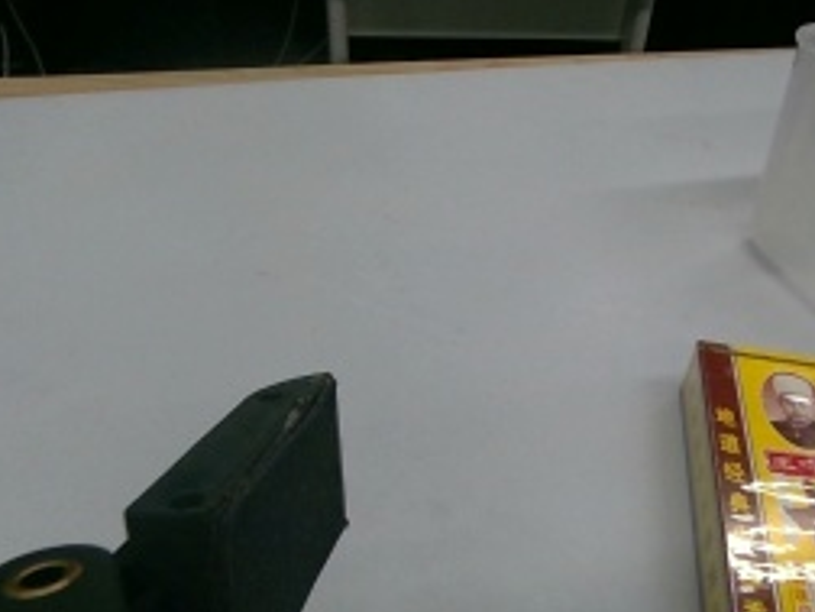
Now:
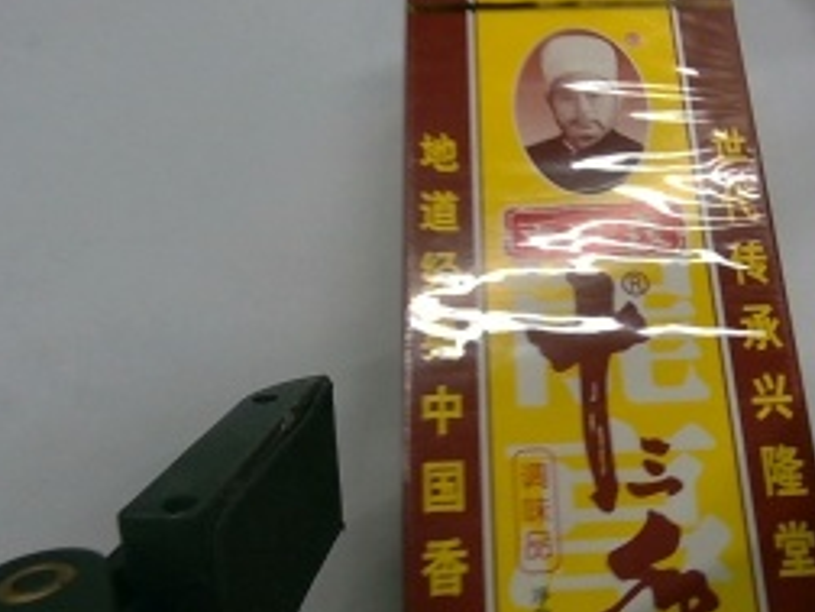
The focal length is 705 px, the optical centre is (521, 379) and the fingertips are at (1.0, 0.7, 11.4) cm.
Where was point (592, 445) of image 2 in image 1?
out of view
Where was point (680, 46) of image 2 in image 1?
out of view
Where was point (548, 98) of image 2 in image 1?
[778, 401]
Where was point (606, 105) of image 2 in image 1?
[809, 409]
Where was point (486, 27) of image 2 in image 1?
[742, 363]
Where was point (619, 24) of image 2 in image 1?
[811, 373]
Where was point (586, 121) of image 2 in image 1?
[800, 414]
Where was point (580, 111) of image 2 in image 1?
[796, 410]
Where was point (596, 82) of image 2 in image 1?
[803, 398]
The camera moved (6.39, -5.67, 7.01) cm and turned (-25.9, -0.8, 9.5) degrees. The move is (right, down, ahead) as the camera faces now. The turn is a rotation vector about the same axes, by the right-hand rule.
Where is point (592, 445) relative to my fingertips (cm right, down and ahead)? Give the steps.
Match in image 1: out of view, so can't triangulate
Depth by eye ≈ 10.3 cm
Right of the camera = (x - centre x) × depth / focal length = (592 - 521) × 10.3 / 705 = 1.0 cm
Down from the camera = (y - centre y) × depth / focal length = (445 - 379) × 10.3 / 705 = 1.0 cm
Offset = (right, down, depth) - fingertips = (1.0, 1.0, 10.3) - (1.0, 0.7, 11.4) = (0.0, 0.3, -1.1) cm
Is that point where the fingertips would close? yes
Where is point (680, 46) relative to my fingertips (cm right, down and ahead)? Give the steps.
Match in image 1: out of view, so can't triangulate
Depth by eye ≈ 12.6 cm
Right of the camera = (x - centre x) × depth / focal length = (680 - 521) × 12.6 / 705 = 2.8 cm
Down from the camera = (y - centre y) × depth / focal length = (46 - 379) × 12.6 / 705 = -6.0 cm
Offset = (right, down, depth) - fingertips = (2.8, -6.0, 12.6) - (1.0, 0.7, 11.4) = (1.8, -6.7, 1.2) cm
Is that point where the fingertips would close? no
